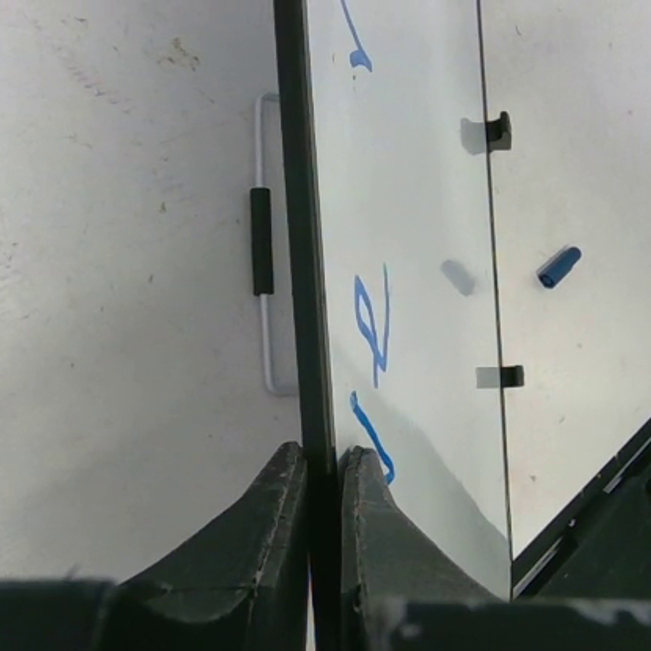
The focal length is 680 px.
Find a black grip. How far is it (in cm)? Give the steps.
Pixel: (261, 200)
Edge pixels: (259, 187), (264, 293)
Size in the image = √((264 − 259)² + (293 − 187)²) = 106 px
True size ≈ 5.3 cm
Distance = focal length × true size ÷ size in the image = 680 × 5.3 ÷ 106 = 34.0 cm
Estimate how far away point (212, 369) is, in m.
0.324
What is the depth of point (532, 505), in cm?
46.2
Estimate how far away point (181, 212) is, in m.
0.315
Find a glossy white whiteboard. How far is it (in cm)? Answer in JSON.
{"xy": [396, 50], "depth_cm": 19.1}
